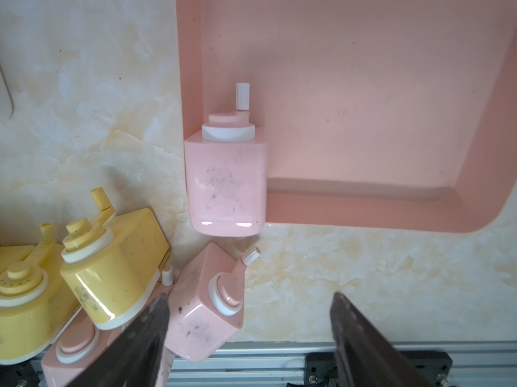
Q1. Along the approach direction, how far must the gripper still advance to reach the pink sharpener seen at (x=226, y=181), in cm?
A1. That'd be 5.9cm.

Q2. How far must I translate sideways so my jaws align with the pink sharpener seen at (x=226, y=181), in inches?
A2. Looks like 0.6in to the left.

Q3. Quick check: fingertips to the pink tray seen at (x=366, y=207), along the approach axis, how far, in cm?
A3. About 12.0cm along the axis.

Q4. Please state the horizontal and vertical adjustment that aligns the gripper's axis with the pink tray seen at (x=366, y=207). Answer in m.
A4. Move the gripper 0.113m to the right and 0.025m down.

